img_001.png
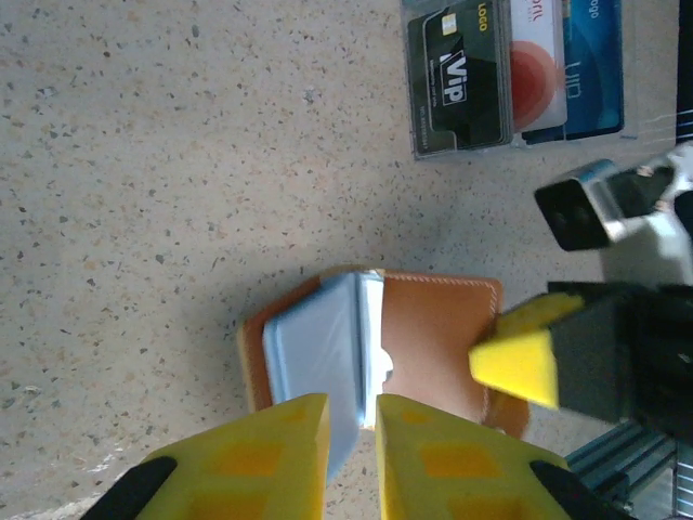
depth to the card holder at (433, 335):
20.7 centimeters
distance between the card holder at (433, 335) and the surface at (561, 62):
18.2 centimeters
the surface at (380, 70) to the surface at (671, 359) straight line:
21.7 centimeters
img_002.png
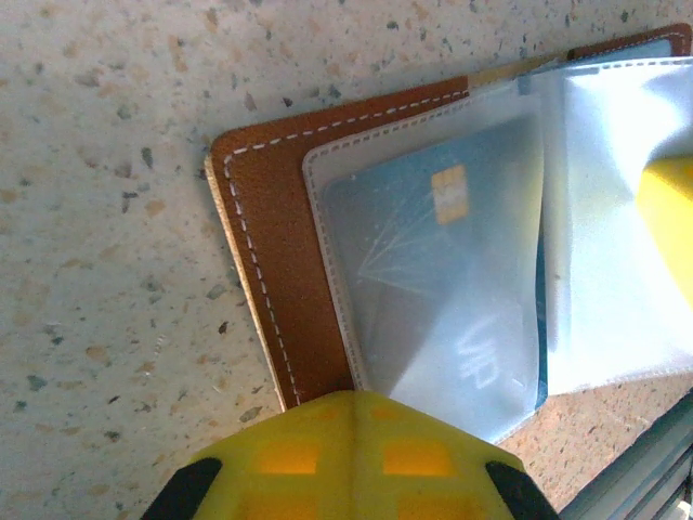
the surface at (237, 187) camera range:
6.9 centimeters
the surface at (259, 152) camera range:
7.0 centimeters
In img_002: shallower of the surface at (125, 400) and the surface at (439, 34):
the surface at (125, 400)
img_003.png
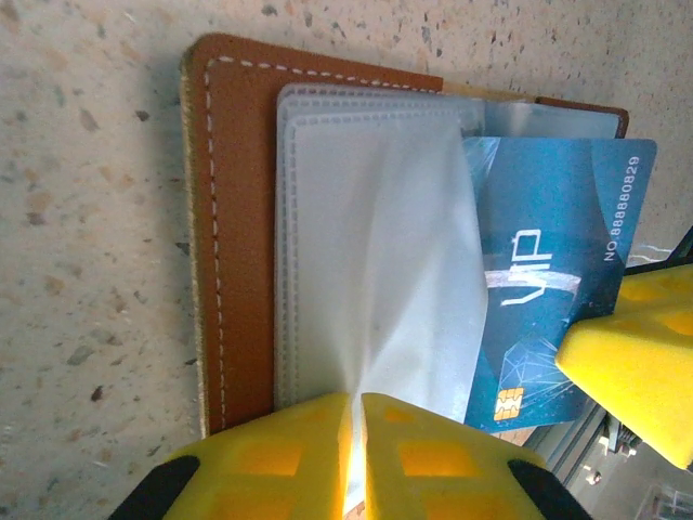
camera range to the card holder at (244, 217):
6.8 centimeters
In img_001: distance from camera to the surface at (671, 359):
18.4 centimeters
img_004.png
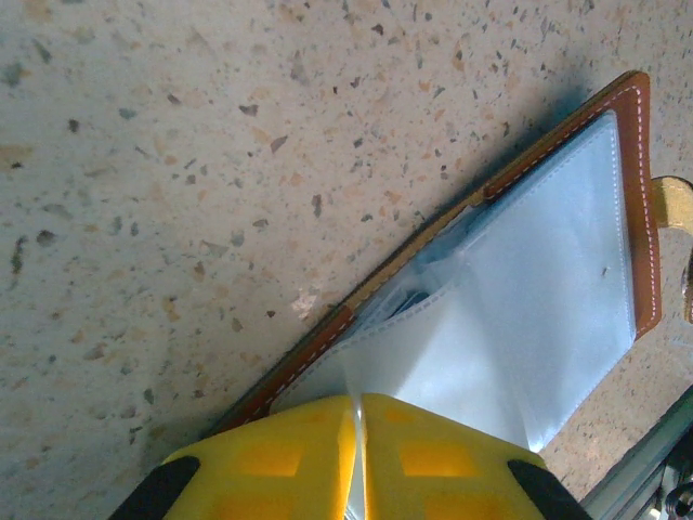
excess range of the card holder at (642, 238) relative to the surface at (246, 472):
6.8 centimeters
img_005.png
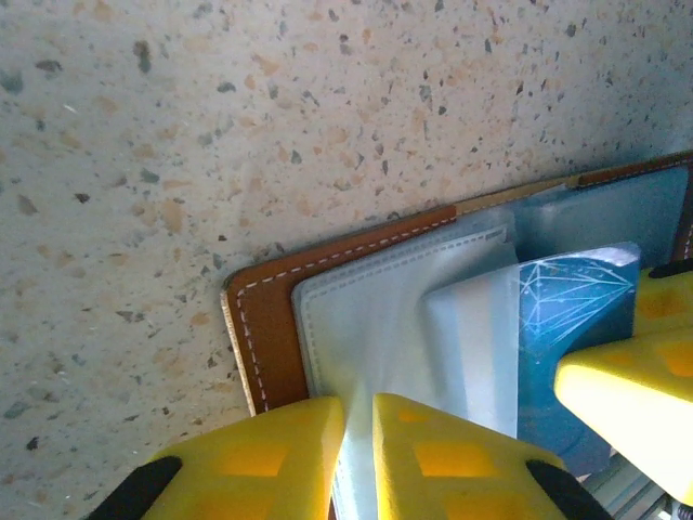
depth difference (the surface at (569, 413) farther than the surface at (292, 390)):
3.6 centimeters
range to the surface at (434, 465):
6.9 centimeters
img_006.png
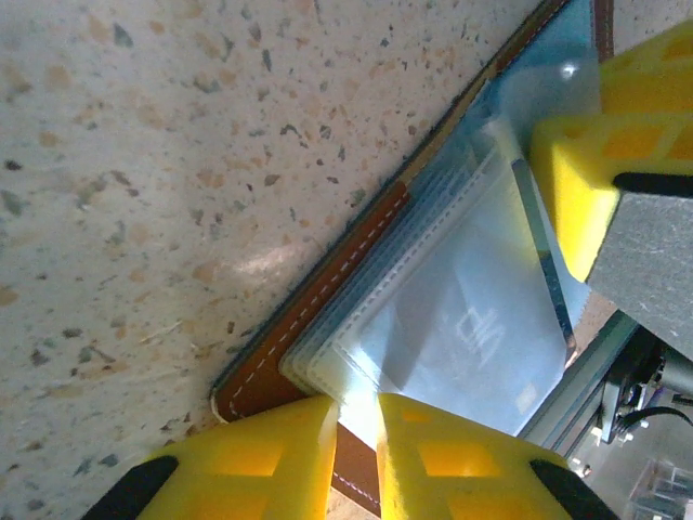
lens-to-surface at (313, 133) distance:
7.5 centimeters
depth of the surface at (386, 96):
8.4 centimeters
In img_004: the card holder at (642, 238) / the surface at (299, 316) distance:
11.6 centimeters
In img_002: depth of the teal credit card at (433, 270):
9.2 centimeters
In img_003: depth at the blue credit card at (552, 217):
10.2 centimeters
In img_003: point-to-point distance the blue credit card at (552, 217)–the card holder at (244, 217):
7.5 centimeters
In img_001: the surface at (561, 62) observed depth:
24.9 centimeters
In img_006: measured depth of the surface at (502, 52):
10.5 centimeters
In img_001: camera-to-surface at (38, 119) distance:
15.7 centimeters
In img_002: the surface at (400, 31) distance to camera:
8.5 centimeters
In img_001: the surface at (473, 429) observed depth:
7.2 centimeters
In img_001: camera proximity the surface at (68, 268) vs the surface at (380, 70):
the surface at (68, 268)
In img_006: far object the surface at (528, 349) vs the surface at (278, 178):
the surface at (528, 349)
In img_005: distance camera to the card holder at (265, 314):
8.1 centimeters
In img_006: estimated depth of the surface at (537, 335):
13.9 centimeters
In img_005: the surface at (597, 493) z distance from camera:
22.4 centimeters
